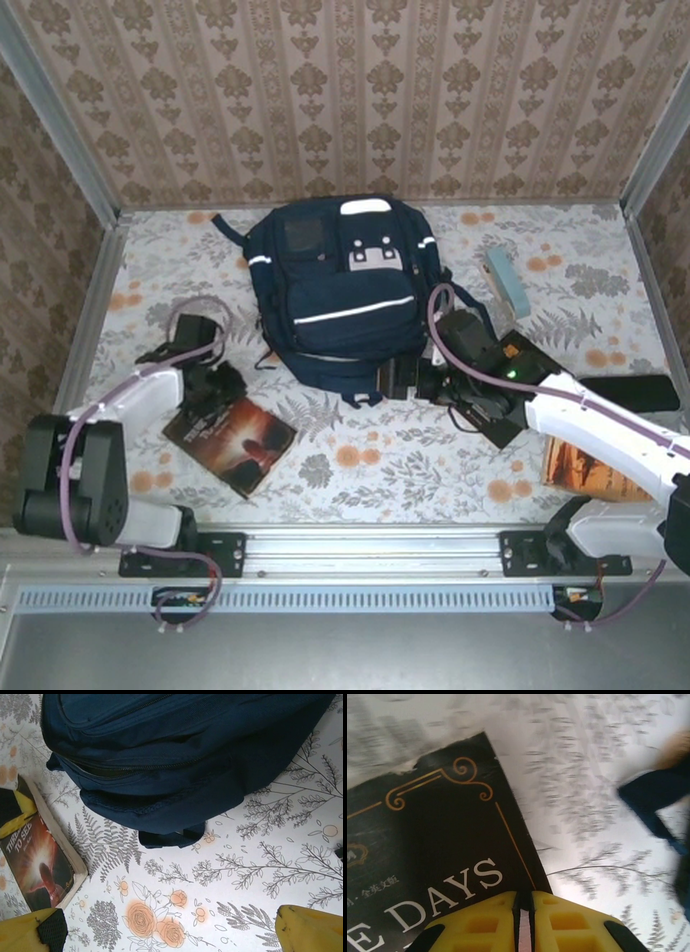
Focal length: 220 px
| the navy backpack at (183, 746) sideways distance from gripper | right 0.4 inches |
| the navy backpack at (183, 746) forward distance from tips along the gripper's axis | 3.3 inches |
